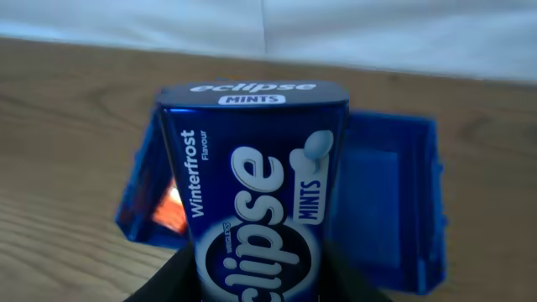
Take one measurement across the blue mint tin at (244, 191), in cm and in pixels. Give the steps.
Real span ≈ 3.3 cm
Edges: (179, 191), (331, 191)
Apparent span = 331 - 179 = 152 px
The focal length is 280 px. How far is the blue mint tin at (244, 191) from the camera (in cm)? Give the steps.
Distance from the camera = focal length × real span / apparent span = 280 × 3.3 / 152 = 6.1 cm
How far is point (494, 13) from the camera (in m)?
0.29
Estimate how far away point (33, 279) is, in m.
0.32
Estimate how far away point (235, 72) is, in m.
0.41
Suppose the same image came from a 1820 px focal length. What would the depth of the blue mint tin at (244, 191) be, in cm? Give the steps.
Distance from the camera = focal length × real span / apparent span = 1820 × 3.3 / 152 = 39.5 cm
